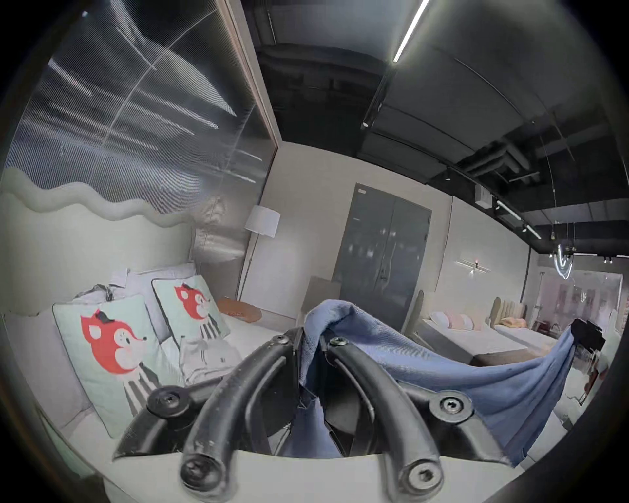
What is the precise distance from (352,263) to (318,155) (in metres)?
1.81

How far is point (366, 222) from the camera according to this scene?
278.6cm

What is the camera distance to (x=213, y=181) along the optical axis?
139.5 centimetres

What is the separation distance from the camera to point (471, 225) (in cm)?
277.6

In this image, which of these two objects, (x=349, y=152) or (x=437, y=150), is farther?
(x=349, y=152)

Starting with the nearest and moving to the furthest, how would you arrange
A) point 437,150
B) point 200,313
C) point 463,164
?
point 200,313 → point 437,150 → point 463,164

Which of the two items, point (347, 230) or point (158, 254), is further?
point (347, 230)

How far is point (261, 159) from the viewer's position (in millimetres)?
2334

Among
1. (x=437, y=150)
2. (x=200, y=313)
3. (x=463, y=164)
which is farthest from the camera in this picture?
(x=463, y=164)

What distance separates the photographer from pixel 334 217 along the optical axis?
2.77 m

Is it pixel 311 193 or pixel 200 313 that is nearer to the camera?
pixel 200 313

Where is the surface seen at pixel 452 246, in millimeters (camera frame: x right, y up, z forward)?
(2485, 95, 2783)

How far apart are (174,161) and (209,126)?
0.43 meters

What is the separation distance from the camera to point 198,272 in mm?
1498

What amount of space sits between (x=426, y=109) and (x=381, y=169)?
4.910 ft

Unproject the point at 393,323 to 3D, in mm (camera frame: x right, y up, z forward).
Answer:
(1332, -1217, 2829)

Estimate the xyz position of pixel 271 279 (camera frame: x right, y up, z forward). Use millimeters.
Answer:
(-661, -428, 2756)

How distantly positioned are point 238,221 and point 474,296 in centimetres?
442.6

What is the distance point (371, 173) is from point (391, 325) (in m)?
2.56

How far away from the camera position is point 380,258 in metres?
2.80

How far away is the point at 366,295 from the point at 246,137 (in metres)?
2.73

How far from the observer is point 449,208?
2.79m

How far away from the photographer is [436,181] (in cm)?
280.3
